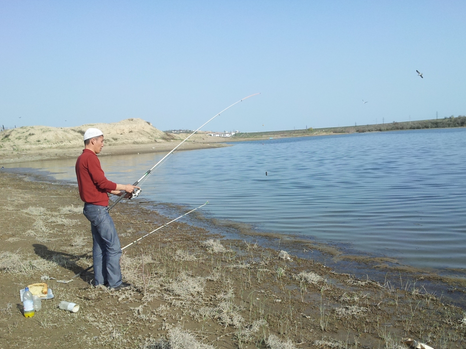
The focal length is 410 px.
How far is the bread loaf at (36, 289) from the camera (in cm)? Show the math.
Edge pixels: (27, 287), (47, 287)
Physical size ~ 26.6 cm
Size in the image = 47 - 27 = 20 px
Distance = focal length * physical size / size in the image = 410 * 26.6 / 20 = 545.3 cm
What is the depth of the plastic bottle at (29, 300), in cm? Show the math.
Edge pixels: (26, 286), (29, 317)
Physical size ~ 36.6 cm
Size in the image = sqrt((29 - 26)**2 + (317 - 286)**2) = 31 px
Distance = focal length * physical size / size in the image = 410 * 36.6 / 31 = 484.1 cm
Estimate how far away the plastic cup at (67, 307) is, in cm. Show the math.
Edge pixels: (58, 304), (78, 309)
Physical size ~ 25.6 cm
Size in the image = sqrt((78 - 58)**2 + (309 - 304)**2) = 21 px
Distance = focal length * physical size / size in the image = 410 * 25.6 / 21 = 499.8 cm
